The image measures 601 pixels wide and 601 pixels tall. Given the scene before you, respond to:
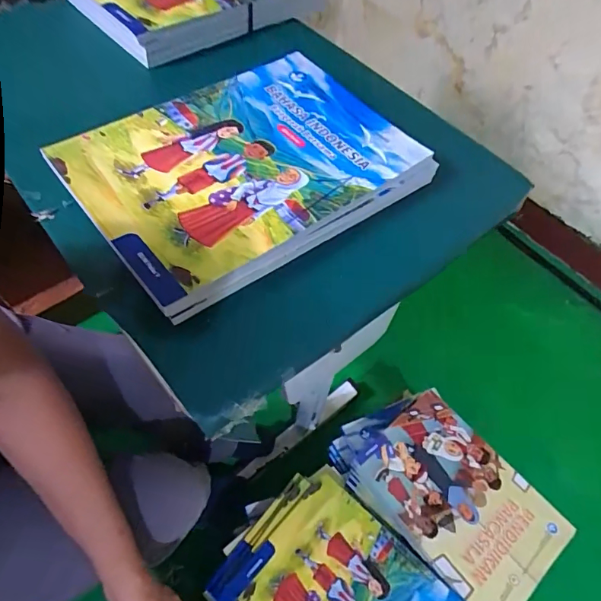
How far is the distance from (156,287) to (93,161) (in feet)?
0.491

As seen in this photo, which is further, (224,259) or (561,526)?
(561,526)

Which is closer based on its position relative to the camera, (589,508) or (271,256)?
(271,256)

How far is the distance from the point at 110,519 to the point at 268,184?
0.332m

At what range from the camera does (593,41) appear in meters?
1.012

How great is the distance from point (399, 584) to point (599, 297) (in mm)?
1069

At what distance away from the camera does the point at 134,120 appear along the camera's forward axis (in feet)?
1.361

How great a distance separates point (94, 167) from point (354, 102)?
0.262m

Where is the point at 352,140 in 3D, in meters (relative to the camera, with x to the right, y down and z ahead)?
(0.050, -0.155, 0.430)

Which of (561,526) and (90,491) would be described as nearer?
(90,491)

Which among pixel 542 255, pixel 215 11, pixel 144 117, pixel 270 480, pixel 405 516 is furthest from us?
pixel 542 255

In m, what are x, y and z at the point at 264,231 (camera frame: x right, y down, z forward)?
(-0.029, -0.055, 0.358)

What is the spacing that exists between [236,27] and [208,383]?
0.438 m

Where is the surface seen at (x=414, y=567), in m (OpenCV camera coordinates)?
(0.162, 0.378, 0.628)

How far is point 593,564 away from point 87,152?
137.7 cm

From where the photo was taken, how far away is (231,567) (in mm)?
639

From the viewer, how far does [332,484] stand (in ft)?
2.231

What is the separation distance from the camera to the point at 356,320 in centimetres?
37.3

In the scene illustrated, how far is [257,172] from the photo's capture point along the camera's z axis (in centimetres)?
39.4

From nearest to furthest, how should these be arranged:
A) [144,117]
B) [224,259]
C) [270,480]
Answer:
[224,259], [144,117], [270,480]

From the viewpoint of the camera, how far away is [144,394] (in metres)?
0.579

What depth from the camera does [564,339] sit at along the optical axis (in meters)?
1.237

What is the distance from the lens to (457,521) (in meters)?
0.679
